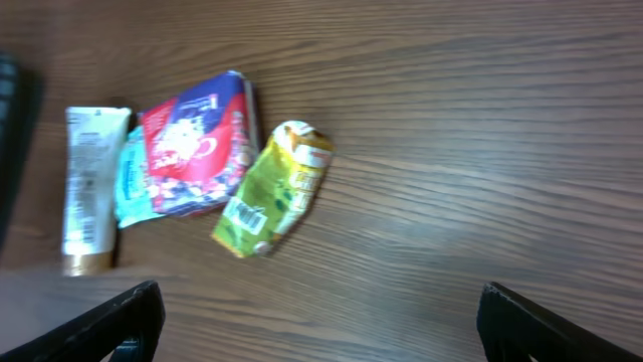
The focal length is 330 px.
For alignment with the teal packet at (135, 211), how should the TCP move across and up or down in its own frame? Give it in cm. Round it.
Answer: left by 21 centimetres and down by 12 centimetres
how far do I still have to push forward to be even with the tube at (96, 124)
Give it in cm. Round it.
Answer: 33 centimetres
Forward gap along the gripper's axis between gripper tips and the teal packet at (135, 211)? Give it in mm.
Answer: 251 millimetres
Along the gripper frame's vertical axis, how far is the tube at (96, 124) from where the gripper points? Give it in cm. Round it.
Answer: down by 4 centimetres
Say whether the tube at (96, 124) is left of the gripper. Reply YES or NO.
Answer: YES
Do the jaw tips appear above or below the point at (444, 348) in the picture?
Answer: above
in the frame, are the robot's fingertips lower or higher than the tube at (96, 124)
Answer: lower
